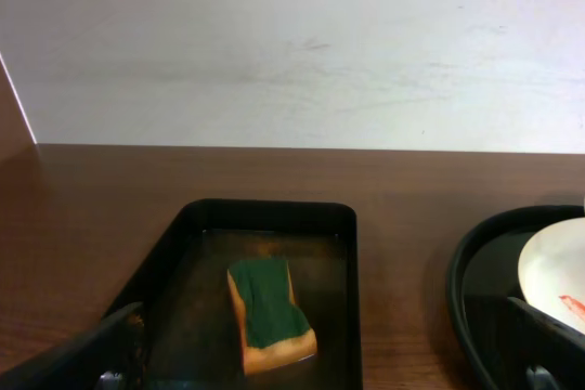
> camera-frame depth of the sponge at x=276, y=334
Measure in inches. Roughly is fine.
10
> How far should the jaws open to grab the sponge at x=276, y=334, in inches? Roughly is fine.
2
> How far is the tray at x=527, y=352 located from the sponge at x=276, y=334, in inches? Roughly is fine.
8
